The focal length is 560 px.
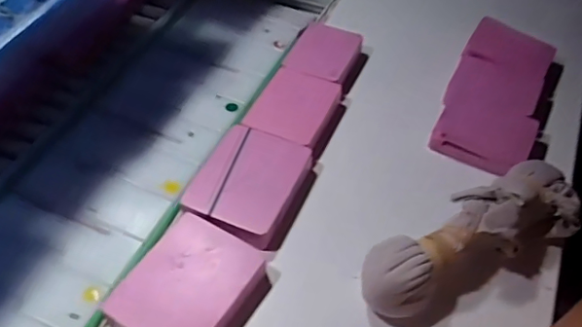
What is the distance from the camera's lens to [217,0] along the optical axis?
22.35 inches

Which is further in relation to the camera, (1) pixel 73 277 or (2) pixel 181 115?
(2) pixel 181 115

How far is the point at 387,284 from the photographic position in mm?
338

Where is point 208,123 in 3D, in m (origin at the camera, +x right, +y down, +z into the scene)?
(-0.067, -0.033, 0.462)

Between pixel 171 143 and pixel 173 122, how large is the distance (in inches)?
0.87

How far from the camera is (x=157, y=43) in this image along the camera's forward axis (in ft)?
1.697

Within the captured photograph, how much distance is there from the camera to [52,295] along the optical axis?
36.1cm

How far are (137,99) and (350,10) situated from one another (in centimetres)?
24.6

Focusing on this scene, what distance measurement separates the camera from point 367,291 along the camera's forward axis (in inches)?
13.76

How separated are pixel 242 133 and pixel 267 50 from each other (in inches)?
4.51

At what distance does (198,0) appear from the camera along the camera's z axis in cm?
56.6

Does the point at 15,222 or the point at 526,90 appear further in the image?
the point at 526,90

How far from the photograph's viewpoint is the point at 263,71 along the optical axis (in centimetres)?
49.7

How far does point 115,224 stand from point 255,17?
262 mm

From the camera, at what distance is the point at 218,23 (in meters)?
0.541

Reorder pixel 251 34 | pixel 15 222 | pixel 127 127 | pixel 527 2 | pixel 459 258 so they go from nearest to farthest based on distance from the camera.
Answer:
1. pixel 459 258
2. pixel 15 222
3. pixel 127 127
4. pixel 251 34
5. pixel 527 2

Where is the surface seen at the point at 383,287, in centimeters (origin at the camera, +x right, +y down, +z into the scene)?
(5.6, 7.5, 33.9)

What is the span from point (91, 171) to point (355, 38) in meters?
0.250

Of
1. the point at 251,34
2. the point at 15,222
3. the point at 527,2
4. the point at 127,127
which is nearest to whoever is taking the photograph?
the point at 15,222

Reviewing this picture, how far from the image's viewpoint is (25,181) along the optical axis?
1.375 ft

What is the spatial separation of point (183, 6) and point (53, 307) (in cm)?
32.1

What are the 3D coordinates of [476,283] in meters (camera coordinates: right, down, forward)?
(0.124, 0.080, 0.377)

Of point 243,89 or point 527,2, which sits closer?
point 243,89
